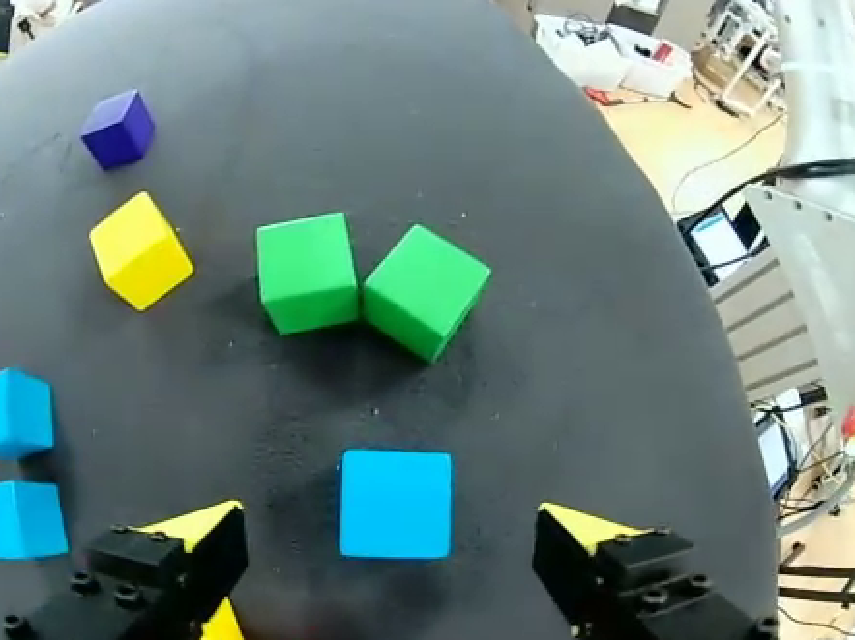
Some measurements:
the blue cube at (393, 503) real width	31 mm.
